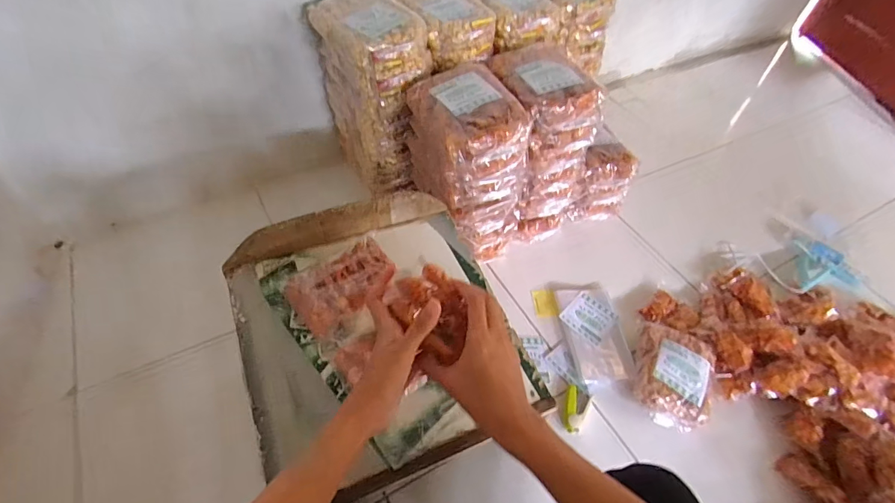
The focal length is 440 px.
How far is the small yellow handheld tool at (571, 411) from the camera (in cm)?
78.7
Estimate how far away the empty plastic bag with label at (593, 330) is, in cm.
89.9
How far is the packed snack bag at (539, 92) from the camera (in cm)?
84.6
